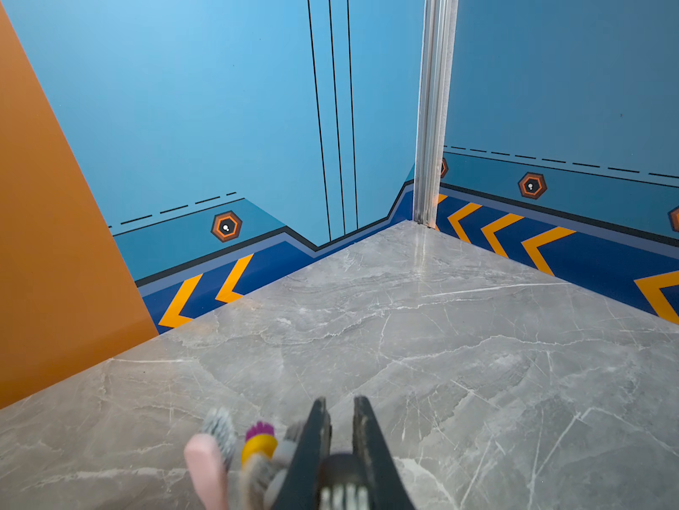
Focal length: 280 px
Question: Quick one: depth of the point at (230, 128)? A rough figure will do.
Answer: about 40 cm

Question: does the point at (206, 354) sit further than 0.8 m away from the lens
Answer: no

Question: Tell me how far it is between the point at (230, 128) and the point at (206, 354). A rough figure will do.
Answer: about 29 cm

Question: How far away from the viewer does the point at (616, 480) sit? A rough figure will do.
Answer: about 23 cm

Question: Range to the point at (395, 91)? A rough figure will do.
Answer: about 55 cm

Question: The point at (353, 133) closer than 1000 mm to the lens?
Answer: yes

